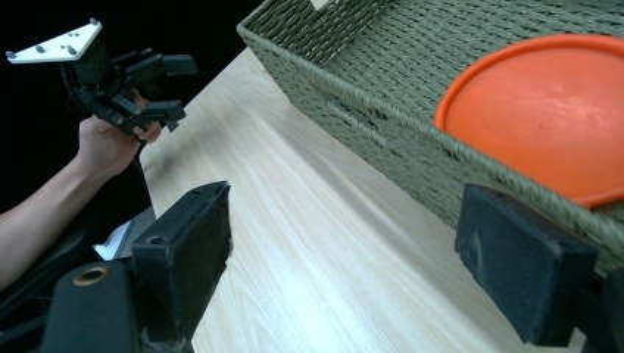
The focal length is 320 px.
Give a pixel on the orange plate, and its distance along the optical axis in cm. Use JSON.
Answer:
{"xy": [558, 111], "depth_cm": 23.1}

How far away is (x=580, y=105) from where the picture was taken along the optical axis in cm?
22.6

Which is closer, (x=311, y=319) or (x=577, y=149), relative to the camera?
(x=577, y=149)

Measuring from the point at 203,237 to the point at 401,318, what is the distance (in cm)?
19.7

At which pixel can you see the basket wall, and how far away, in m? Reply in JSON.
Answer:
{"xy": [381, 125], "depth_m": 0.199}

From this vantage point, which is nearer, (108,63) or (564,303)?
(564,303)

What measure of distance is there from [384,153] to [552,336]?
0.605ft

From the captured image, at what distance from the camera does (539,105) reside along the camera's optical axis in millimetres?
239

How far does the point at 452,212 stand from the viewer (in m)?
0.214

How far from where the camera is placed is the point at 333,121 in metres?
0.303

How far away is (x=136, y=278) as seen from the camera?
0.213 ft

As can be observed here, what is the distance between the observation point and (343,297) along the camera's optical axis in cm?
25.9

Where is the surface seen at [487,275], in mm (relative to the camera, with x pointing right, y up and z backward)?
(46, -26, -84)

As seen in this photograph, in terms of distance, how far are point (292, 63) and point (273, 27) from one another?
125 millimetres

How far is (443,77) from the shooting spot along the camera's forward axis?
321 mm

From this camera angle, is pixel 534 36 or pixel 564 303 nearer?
pixel 564 303

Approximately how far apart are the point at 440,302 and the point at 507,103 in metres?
0.161

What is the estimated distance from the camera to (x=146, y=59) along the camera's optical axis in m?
0.427

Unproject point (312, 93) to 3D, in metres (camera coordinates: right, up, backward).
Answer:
(0.001, 0.075, -0.289)
